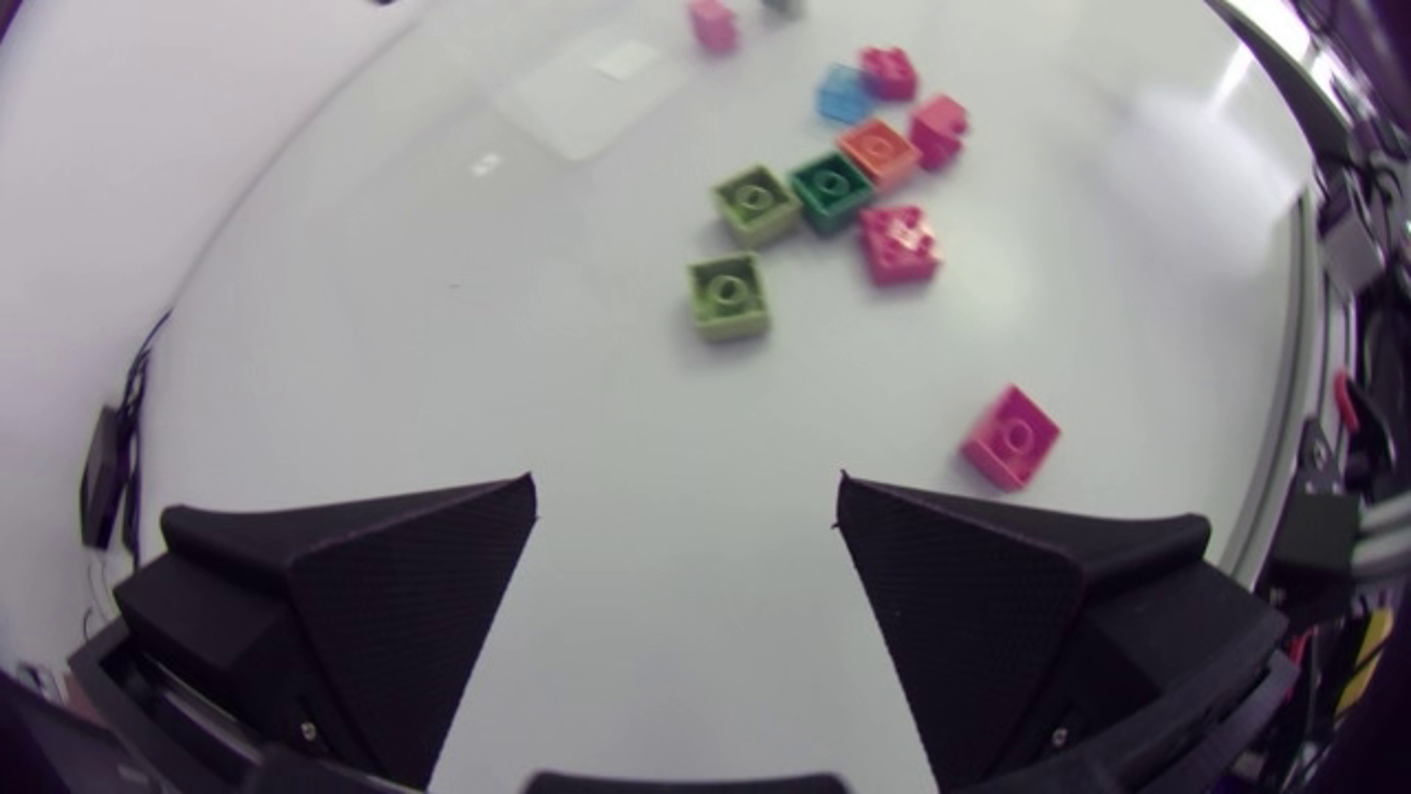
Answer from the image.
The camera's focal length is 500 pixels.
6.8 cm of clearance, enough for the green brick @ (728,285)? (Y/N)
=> Y.
